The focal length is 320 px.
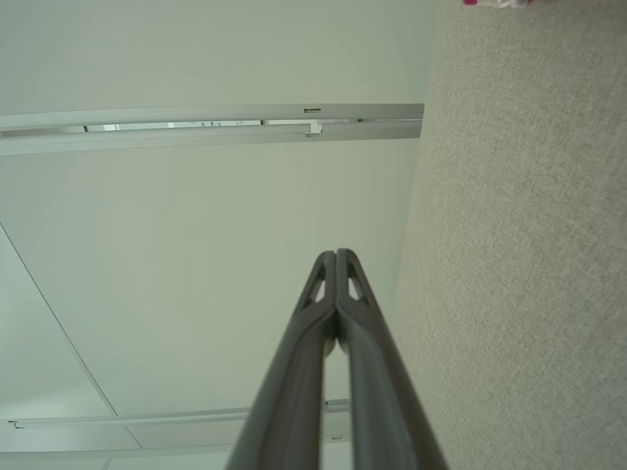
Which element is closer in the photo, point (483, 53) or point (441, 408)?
point (483, 53)

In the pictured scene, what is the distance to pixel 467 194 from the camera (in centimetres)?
23.9

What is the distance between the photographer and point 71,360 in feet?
3.112

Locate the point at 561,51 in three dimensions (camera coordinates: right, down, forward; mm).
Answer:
(120, -89, 146)

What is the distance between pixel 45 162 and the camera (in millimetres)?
669

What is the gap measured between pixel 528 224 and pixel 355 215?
574 millimetres

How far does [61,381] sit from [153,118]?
35.62 inches

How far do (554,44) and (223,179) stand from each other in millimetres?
634

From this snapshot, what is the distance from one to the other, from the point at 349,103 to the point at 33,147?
2.112 ft

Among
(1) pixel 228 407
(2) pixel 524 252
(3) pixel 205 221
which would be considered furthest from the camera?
(1) pixel 228 407

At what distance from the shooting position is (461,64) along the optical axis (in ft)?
0.816

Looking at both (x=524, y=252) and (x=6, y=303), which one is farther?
(x=6, y=303)

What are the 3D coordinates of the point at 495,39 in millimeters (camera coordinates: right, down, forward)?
(118, -127, 200)

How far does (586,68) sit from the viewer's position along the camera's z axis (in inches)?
5.26

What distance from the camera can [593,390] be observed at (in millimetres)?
138

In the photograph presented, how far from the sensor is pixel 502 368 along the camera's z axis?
205 mm

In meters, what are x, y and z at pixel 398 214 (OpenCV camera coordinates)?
(0.199, -0.047, 0.746)

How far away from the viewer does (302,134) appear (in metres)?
0.651

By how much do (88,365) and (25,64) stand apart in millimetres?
819

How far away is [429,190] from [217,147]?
488mm

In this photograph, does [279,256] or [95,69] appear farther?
[279,256]

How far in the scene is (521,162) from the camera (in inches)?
7.00

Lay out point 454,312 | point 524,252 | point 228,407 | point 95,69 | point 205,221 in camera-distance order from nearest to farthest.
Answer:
point 524,252 → point 454,312 → point 95,69 → point 205,221 → point 228,407
